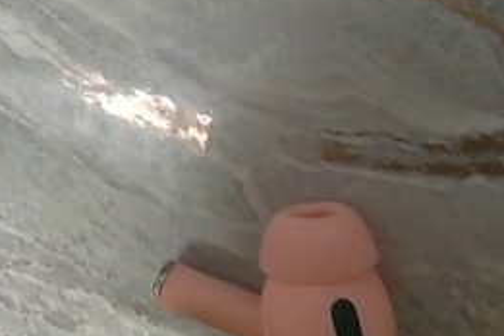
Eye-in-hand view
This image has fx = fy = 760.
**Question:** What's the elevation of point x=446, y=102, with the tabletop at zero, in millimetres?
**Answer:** 0

